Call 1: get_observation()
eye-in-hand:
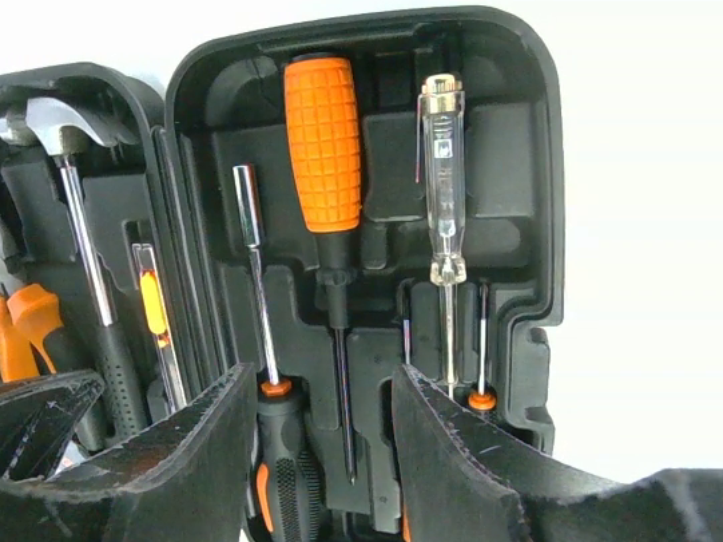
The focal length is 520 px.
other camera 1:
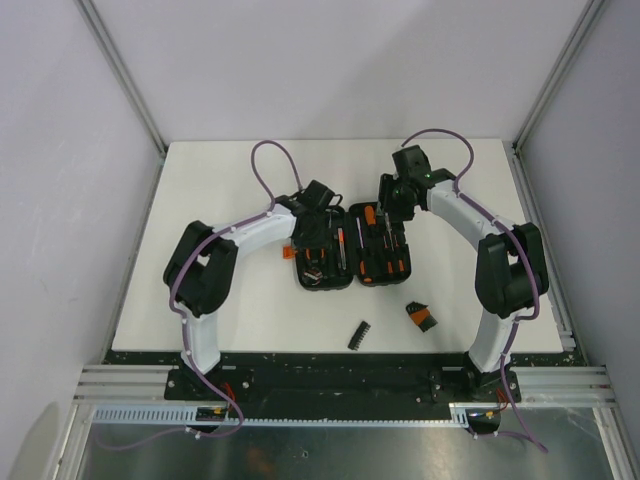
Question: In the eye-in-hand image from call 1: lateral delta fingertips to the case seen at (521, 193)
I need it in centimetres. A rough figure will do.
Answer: right 7

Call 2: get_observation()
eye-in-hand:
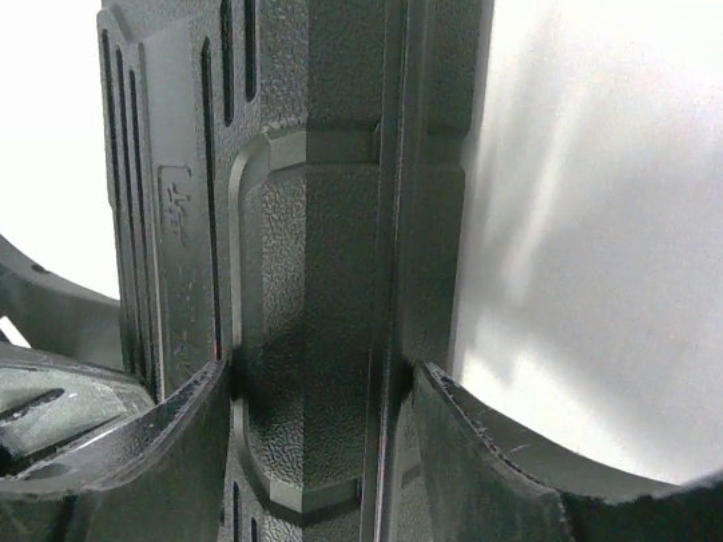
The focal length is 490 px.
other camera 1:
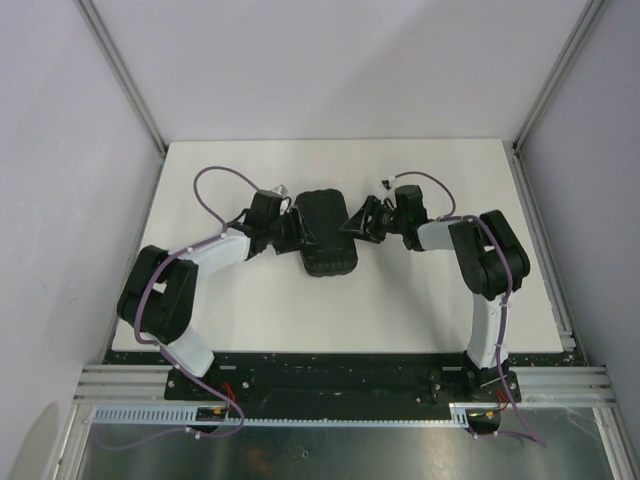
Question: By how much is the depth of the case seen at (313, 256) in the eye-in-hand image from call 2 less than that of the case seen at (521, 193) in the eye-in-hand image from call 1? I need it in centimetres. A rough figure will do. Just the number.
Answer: 6

